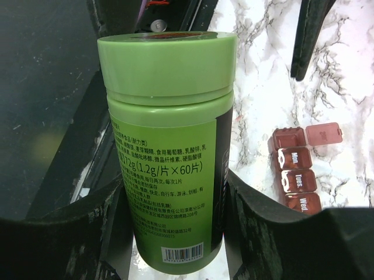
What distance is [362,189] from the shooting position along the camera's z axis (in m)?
0.290

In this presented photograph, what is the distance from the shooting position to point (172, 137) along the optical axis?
7.5cm

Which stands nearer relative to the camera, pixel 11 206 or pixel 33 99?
pixel 11 206

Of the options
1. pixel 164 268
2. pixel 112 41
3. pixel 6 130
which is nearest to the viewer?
pixel 112 41

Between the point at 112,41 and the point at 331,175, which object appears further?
the point at 331,175

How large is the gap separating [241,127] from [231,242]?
0.244 m

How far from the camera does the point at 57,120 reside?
1.210ft

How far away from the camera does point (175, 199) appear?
87 mm

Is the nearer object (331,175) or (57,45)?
(331,175)

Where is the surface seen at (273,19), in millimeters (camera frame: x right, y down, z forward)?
(145, -210, 390)

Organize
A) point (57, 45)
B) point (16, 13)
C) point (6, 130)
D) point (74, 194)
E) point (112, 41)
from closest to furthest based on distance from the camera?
point (112, 41)
point (74, 194)
point (6, 130)
point (57, 45)
point (16, 13)

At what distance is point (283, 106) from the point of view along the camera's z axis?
33.8cm

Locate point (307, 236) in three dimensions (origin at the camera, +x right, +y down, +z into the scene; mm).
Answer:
(23, 18, 44)

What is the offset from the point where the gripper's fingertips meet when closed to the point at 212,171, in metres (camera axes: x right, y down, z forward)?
(0.015, -0.008, -0.062)

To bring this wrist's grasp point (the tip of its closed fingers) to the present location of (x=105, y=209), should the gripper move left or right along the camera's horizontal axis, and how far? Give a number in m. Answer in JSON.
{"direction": "left", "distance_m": 0.025}

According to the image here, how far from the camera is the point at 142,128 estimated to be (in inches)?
2.93

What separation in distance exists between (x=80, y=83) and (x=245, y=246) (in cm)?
39.1

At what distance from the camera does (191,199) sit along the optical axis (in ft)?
0.289

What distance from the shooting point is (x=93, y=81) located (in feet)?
1.264

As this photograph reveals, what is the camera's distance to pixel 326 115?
0.327m

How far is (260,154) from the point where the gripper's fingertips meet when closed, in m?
0.200

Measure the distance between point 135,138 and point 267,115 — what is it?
11.53 inches

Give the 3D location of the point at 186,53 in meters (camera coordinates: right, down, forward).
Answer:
(-0.001, -0.024, 0.063)

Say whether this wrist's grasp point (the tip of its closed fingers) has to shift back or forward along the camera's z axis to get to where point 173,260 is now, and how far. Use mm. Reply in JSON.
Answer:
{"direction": "back", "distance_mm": 44}

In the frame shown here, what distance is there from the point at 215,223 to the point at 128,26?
10.6 cm

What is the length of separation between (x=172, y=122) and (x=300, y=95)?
0.325m

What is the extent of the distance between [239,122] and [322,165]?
0.412 feet
